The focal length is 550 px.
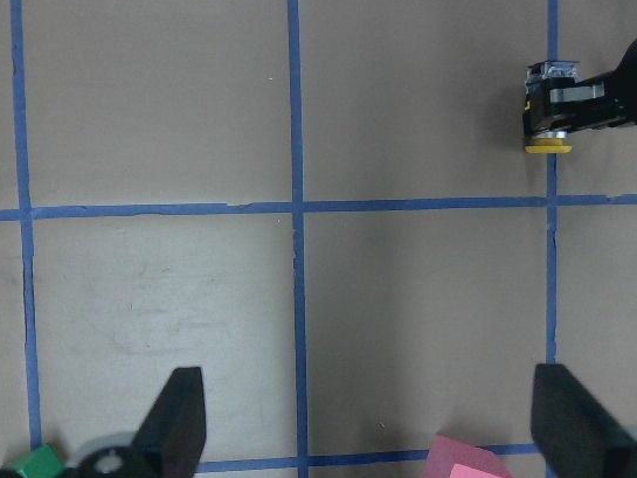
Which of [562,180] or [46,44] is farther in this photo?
[562,180]

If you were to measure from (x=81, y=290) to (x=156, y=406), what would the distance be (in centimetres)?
40.4

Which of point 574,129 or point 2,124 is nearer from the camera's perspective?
point 574,129

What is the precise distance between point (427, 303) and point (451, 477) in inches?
5.91

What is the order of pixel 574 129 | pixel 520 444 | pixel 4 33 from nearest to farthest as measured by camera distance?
pixel 574 129 → pixel 4 33 → pixel 520 444

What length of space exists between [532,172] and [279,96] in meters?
0.243

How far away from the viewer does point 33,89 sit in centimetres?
47.6

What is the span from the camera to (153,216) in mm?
487

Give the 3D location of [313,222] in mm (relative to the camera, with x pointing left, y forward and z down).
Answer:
(4, 496, -15)

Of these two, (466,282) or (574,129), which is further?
(466,282)

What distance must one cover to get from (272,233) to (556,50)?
0.311 metres

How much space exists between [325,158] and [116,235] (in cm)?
19.8

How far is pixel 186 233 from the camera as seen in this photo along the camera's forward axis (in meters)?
0.490

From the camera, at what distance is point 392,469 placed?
51.2cm

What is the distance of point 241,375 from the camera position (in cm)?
49.9

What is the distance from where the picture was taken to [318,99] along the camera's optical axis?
49.1 centimetres

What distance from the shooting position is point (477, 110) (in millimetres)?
500

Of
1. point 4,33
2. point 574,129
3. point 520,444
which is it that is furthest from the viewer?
point 520,444

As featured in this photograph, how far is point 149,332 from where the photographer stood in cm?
49.2

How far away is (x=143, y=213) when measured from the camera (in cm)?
48.7

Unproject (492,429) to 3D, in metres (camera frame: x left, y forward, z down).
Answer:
(-0.166, 0.516, 0.182)

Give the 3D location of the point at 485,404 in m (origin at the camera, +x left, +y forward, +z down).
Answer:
(-0.159, 0.514, 0.158)

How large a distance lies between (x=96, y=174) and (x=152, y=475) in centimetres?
43.0
